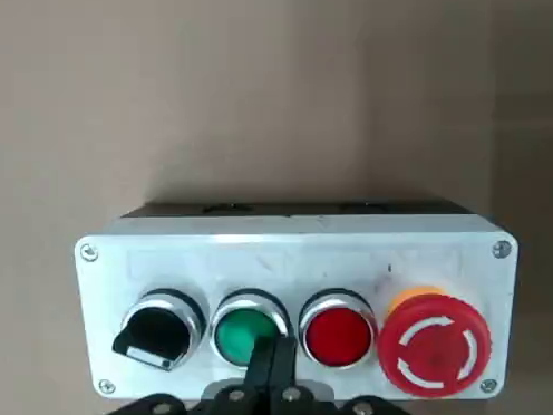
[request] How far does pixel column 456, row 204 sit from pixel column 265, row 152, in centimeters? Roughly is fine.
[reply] 10 centimeters
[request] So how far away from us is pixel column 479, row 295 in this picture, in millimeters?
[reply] 160 millimeters
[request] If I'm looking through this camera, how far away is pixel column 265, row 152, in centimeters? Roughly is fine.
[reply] 22 centimeters
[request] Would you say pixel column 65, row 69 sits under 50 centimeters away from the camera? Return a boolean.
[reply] true
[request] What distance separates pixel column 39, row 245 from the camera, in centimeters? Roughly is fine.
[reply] 24 centimeters
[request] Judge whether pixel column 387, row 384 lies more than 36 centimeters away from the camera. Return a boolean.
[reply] false
